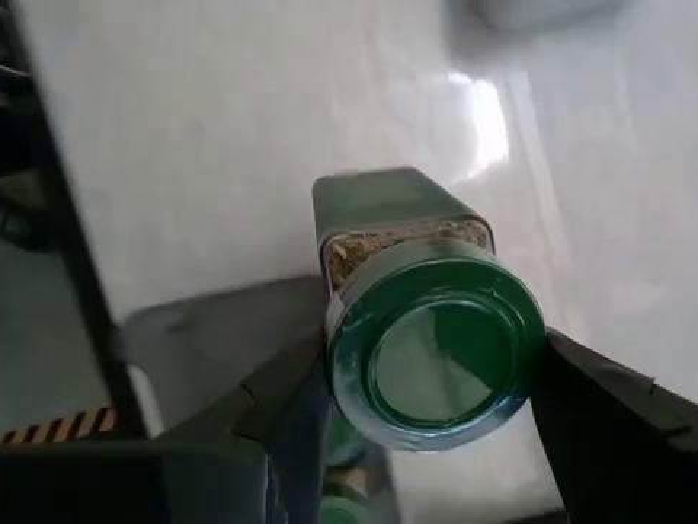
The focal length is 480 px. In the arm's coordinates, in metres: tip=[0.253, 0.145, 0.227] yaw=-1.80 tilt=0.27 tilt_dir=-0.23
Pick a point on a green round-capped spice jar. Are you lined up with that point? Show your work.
Green round-capped spice jar: at (410, 277)
Where the gripper would land: (431, 345)
Error right in the picture ≈ -0.005 m
Error up in the picture ≈ 0.017 m
Picture right, in the arm's axes = (cos(yaw), sin(yaw)) = (cos(-1.80), sin(-1.80)) = (-0.227, -0.974)
Picture up, in the arm's axes = (-sin(yaw), cos(yaw)) = (0.974, -0.227)
Move = error right * picture right + error up * picture up = -0.005 * (-0.227, -0.974) + 0.017 * (0.974, -0.227) = (0.018, 0.001) m
Target = tip + move = (0.253, 0.145) + (0.018, 0.001) = (0.271, 0.146) m
Length of the move = sqrt(0.018^2 + 0.001^2) = 0.018 m
Lined up (within 0.02 m)? 0.018 < 0.02, so yes
